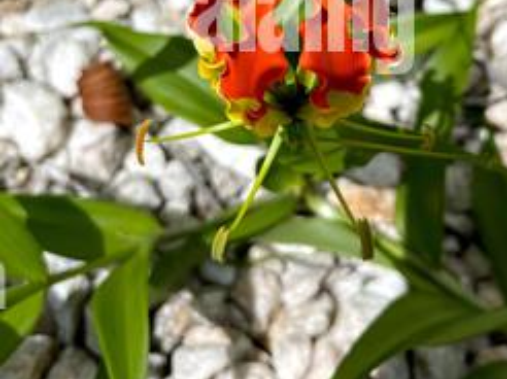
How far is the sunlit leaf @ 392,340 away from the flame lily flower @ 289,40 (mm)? approximately 128 mm
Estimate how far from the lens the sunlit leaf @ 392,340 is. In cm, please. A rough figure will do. approximately 64 cm
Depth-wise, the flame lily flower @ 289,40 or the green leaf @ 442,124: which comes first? the flame lily flower
